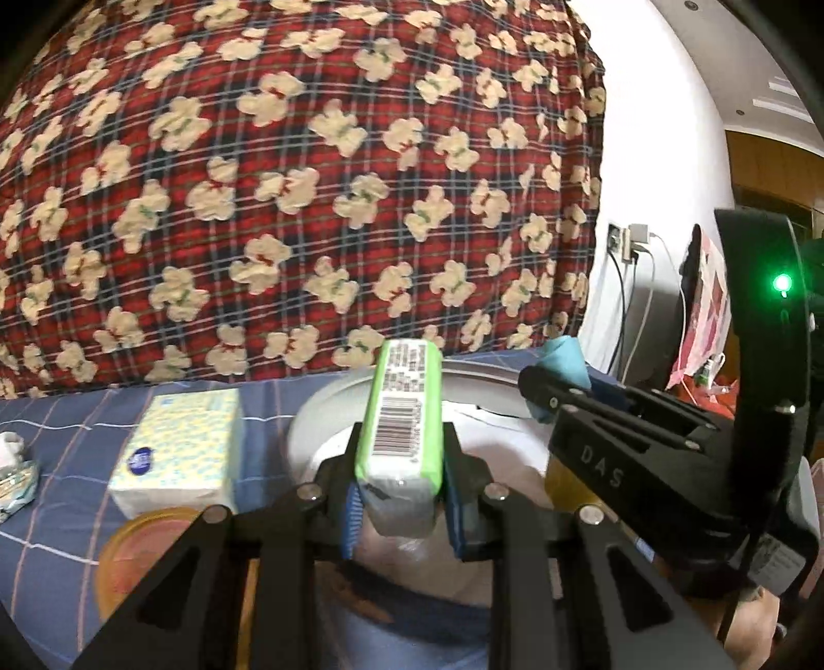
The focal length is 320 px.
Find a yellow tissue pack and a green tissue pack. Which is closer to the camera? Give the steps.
Yellow tissue pack: pixel (177, 454), depth ~ 16.6 cm
Green tissue pack: pixel (405, 412), depth ~ 9.9 cm
Compare the depths: 9.9 < 16.6
Answer: green tissue pack
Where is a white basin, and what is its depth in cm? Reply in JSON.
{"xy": [308, 428], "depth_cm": 22.7}
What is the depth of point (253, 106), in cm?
24.3
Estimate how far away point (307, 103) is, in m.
0.271
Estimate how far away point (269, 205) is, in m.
0.312
